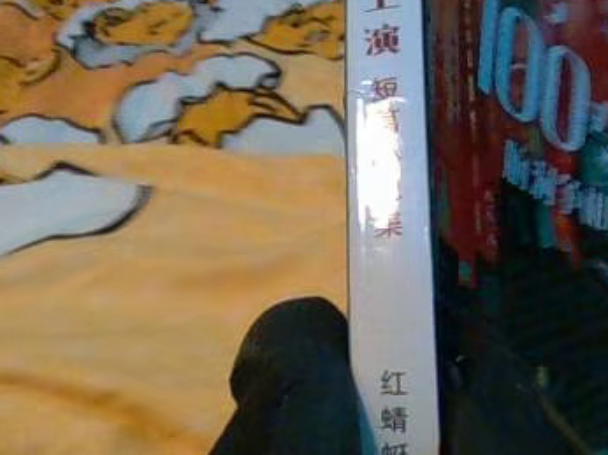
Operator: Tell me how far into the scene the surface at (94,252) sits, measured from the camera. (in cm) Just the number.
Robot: 38.5
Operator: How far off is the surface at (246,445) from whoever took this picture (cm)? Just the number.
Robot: 7.0
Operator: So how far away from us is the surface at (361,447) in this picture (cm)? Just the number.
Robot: 7.1
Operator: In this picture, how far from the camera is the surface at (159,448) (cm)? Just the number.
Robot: 29.7
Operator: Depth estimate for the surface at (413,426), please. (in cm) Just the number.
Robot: 7.4
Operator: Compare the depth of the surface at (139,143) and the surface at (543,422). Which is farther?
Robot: surface at (139,143)
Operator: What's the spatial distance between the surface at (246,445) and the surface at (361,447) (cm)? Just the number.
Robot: 1.2
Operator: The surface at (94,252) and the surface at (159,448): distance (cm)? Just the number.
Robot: 12.9
